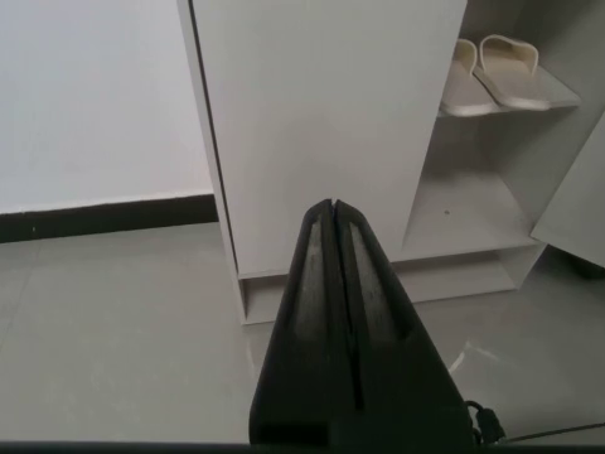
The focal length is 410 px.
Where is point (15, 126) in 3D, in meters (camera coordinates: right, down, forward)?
(-0.447, -0.156, 0.628)

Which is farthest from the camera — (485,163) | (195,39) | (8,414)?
(485,163)

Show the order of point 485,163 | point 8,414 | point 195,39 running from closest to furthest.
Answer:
point 195,39 → point 8,414 → point 485,163

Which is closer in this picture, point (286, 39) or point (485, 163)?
point (286, 39)

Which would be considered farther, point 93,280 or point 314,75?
point 93,280

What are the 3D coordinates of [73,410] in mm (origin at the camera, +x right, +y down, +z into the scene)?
(-334, 267, 585)

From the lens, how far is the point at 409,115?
0.43 metres

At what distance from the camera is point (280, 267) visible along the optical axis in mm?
567

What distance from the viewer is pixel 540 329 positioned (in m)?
0.69

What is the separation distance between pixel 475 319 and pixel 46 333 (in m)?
0.72

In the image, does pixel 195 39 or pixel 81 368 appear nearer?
pixel 195 39

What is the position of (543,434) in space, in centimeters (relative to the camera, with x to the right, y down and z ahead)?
(34.7, 29.9, 58.4)

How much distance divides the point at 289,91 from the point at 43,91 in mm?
435

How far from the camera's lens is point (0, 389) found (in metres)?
0.60

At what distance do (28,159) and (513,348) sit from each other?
0.86m

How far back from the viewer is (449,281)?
2.412 ft

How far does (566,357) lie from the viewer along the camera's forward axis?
2.169ft

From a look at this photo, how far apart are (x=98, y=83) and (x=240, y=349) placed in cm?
45.9

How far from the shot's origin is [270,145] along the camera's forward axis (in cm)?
42.7

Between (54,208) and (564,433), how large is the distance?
2.984 feet

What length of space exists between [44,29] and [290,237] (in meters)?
0.44

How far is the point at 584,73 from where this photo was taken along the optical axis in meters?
0.51

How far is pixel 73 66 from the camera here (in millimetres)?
584
